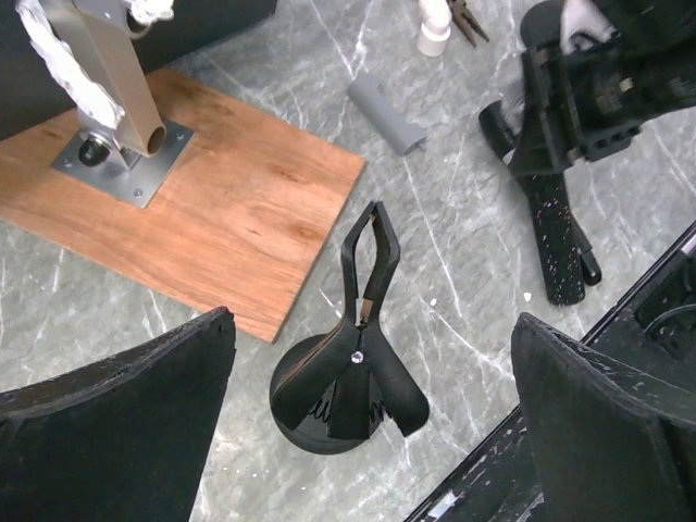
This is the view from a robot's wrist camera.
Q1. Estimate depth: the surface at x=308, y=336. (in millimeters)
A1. It's 463 mm away.

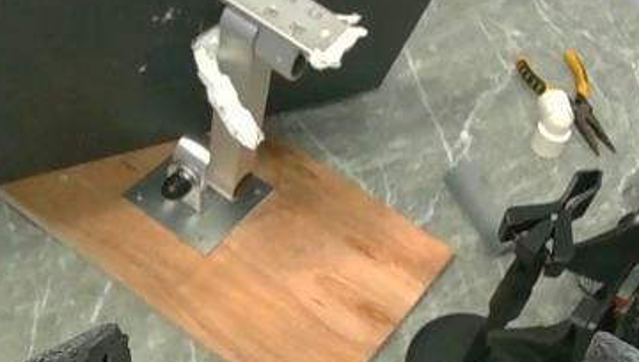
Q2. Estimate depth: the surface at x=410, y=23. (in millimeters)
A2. It's 729 mm away.

